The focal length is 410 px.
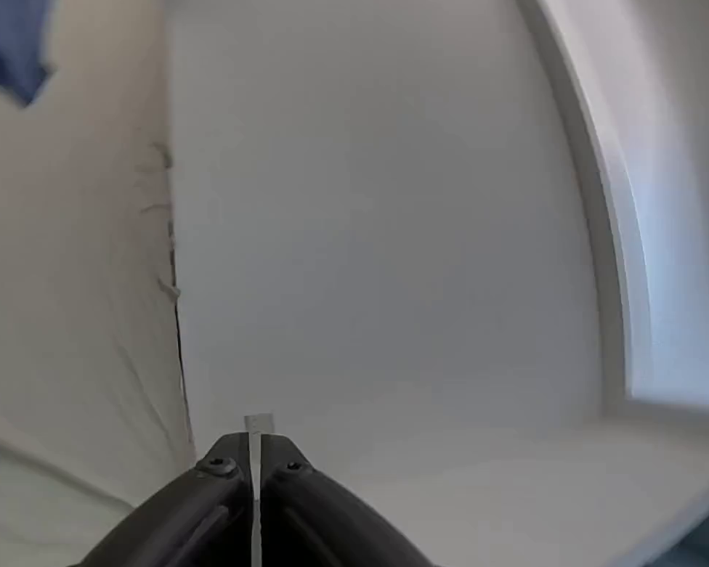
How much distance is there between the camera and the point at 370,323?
135.5cm

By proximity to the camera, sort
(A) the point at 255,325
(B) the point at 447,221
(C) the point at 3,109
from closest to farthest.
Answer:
(C) the point at 3,109, (A) the point at 255,325, (B) the point at 447,221

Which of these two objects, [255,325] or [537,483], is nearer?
[255,325]

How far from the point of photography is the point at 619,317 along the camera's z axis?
58.94 inches

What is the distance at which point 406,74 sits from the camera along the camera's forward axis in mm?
1433

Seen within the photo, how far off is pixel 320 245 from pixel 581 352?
3.766ft

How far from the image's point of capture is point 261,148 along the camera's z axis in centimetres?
131.4

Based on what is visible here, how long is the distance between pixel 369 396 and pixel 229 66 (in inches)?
49.63

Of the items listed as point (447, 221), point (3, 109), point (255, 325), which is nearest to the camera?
point (3, 109)

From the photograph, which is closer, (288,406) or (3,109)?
(3,109)

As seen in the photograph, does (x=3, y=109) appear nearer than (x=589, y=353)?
Yes

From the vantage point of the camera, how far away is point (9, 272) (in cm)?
35.1

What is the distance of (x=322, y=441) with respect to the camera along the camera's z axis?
1.306 meters

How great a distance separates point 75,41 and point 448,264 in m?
1.262

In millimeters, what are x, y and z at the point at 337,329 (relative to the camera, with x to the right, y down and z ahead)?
(-53, 150, 1331)

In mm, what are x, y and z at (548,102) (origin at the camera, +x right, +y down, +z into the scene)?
(863, -739, 1558)

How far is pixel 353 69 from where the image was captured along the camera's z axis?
1.394 metres

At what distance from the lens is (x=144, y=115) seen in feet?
3.326

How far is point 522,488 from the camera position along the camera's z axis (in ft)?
4.818

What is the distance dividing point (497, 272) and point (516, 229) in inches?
7.24

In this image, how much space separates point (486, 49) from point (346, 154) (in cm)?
81.4

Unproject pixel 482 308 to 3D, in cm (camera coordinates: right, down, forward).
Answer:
(46.1, 9.1, 144.5)

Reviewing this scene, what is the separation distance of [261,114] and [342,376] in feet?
3.057
